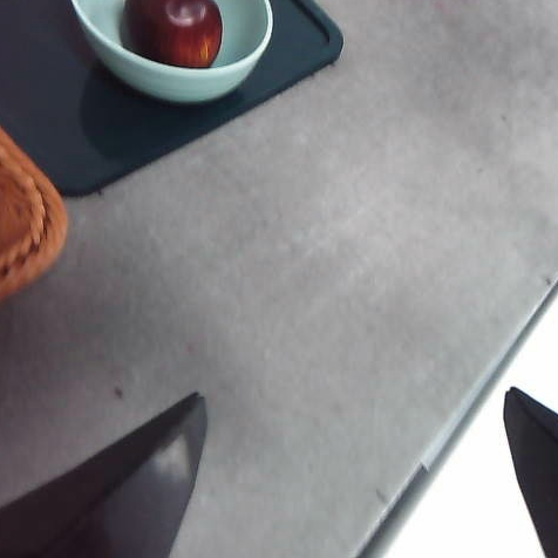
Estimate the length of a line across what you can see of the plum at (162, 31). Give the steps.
Actual span: about 5.9 cm
Opposite edges: (128, 31), (222, 31)
Span in pixels = 222 - 128 = 94 px
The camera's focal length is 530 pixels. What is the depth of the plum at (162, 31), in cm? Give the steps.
Distance = focal length * actual span / span in pixels = 530 * 5.9 / 94 = 33.3 cm
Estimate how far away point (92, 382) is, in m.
0.282
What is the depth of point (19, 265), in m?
0.233
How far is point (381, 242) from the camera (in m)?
0.386
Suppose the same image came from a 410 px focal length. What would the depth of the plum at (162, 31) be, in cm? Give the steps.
Distance = focal length * actual span / span in pixels = 410 * 5.9 / 94 = 25.7 cm
